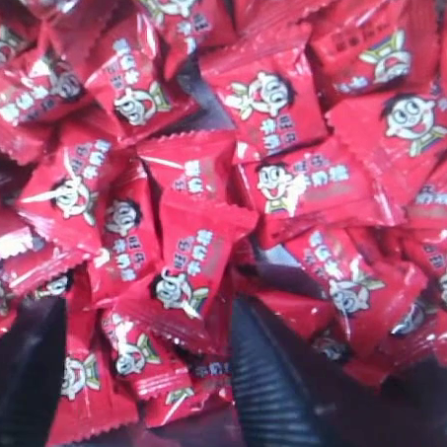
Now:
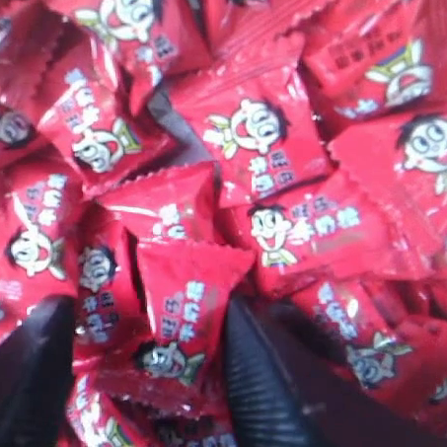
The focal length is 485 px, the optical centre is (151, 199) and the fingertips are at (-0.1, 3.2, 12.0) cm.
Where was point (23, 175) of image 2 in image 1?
[74, 133]
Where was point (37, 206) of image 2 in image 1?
[83, 162]
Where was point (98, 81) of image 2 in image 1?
[139, 50]
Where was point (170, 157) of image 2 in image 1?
[194, 118]
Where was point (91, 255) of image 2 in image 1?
[119, 206]
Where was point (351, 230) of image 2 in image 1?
[340, 183]
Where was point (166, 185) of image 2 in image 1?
[192, 146]
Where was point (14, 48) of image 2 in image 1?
[77, 16]
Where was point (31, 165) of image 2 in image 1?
[82, 127]
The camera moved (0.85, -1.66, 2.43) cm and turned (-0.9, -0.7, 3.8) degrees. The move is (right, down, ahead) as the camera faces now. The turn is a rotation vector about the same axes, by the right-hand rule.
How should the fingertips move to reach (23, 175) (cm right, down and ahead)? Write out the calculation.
In image 1: (74, 133)
Lens distortion: small
Corrected for the turn = (74, 133) rotated by (0.9, 0.7, -3.8) degrees = (75, 130)
Disparity in x = 75 − 23 = 52 px
Pixels from centre = 75 − 151 = -76 px
Depth = (focal length × move right − pixels from centre × move ahead) / disparity = (485 × 0.85 − (-76) × 2.43) / 52 = (412.25 − (-184.68)) / 52 = 596.93 / 52 = 11.5 cm
Right of the camera = (x − centre x) × depth / focal length = (23 − 151) × 11.5 / 485 = -3.0 cm
Down from the camera = (y − centre y) × depth / focal length = (175 − 199) × 11.5 / 485 = -0.6 cm
From the fingertips = (right, down, depth) − fingertips = (-3.0, -0.6, 11.5) − (-0.1, 3.2, 12.0) = (-2.9, -3.8, -0.5) cm
Would closing now pinch that exact spot? no
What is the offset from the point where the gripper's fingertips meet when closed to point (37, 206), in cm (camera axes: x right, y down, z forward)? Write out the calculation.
In image 1: (83, 162)
Lens distortion: small
Corrected for the turn = (83, 162) rotated by (0.9, 0.7, -3.8) degrees = (86, 159)
Disparity in x = 86 − 37 = 49 px
Pixels from centre = 86 − 151 = -65 px
Depth = (focal length × move right − pixels from centre × move ahead) / disparity = (485 × 0.85 − (-65) × 2.43) / 49 = (412.25 − (-157.95)) / 49 = 570.2 / 49 = 11.6 cm
Right of the camera = (x − centre x) × depth / focal length = (37 − 151) × 11.6 / 485 = -2.7 cm
Down from the camera = (y − centre y) × depth / focal length = (206 − 199) × 11.6 / 485 = 0.2 cm
From the fingertips = (right, down, depth) − fingertips = (-2.7, 0.2, 11.6) − (-0.1, 3.2, 12.0) = (-2.6, -3.0, -0.4) cm
Would closing now pinch that exact spot? no
